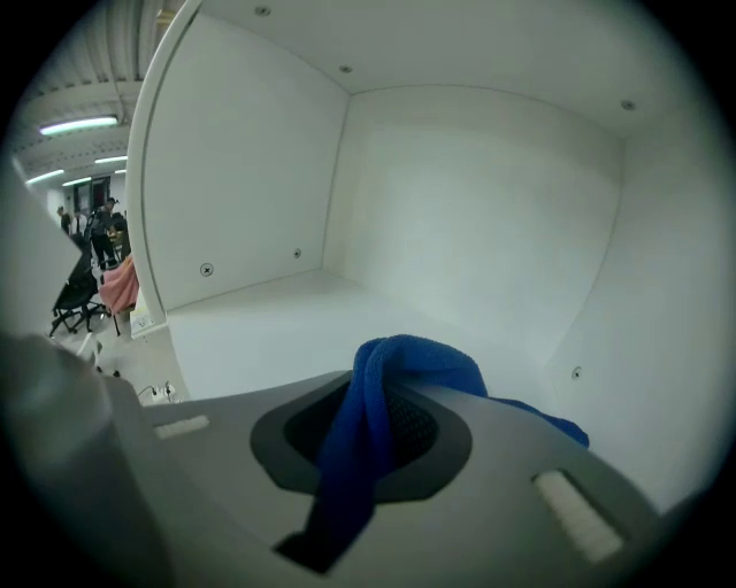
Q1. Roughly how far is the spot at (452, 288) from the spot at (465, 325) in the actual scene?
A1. 5.4 centimeters

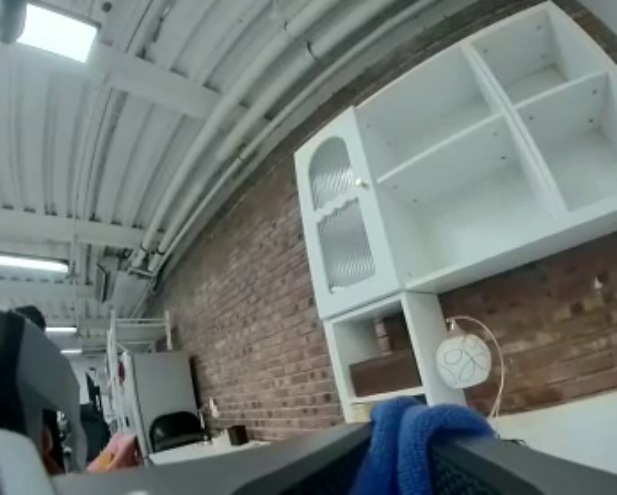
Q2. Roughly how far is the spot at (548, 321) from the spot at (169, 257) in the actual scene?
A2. 364.5 centimeters

